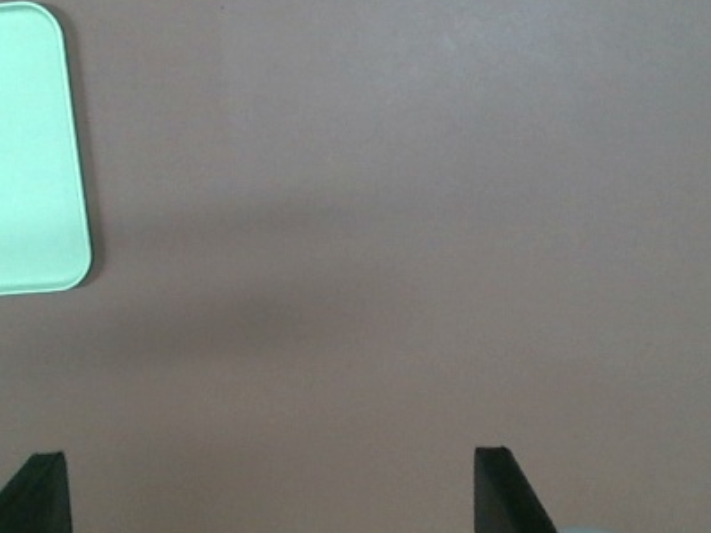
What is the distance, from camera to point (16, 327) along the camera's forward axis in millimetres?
656

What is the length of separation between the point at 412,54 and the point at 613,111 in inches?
7.21

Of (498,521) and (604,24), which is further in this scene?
(604,24)

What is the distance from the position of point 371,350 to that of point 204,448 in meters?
0.19

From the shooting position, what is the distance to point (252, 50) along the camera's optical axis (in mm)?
595

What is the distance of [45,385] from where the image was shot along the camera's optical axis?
2.198 feet

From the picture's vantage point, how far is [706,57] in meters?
0.59

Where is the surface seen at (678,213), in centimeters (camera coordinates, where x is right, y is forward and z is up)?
(28.7, 62.6, 4.9)

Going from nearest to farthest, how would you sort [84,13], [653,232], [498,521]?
[498,521] < [84,13] < [653,232]

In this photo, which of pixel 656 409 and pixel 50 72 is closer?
pixel 50 72

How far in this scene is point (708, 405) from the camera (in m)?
0.67

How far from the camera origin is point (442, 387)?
0.67 metres

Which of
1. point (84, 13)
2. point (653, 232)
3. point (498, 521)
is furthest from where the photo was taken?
point (653, 232)

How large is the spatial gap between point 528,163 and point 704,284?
0.642ft

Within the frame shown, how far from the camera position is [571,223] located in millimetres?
629

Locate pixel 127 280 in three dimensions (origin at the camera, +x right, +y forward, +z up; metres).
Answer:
(-0.216, 0.645, -0.013)

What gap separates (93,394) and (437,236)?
1.200ft

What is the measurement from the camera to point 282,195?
62.5 cm

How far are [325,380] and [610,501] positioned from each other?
29.7 centimetres

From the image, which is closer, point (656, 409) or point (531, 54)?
point (531, 54)

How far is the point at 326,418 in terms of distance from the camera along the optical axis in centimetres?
67.4

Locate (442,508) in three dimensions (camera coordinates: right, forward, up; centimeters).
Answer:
(8.4, 69.4, -23.4)

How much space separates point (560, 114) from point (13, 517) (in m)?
0.57
